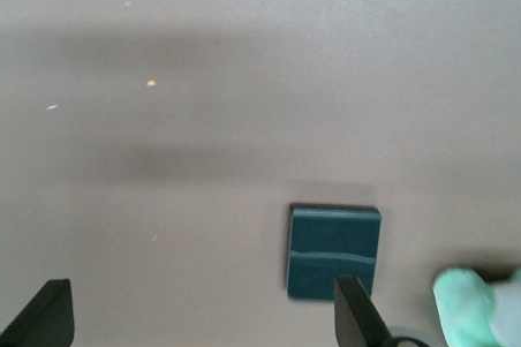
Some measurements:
For this image, determine the depth of the phone. 36.2 centimeters
Width across the phone, please. 7.3 centimeters
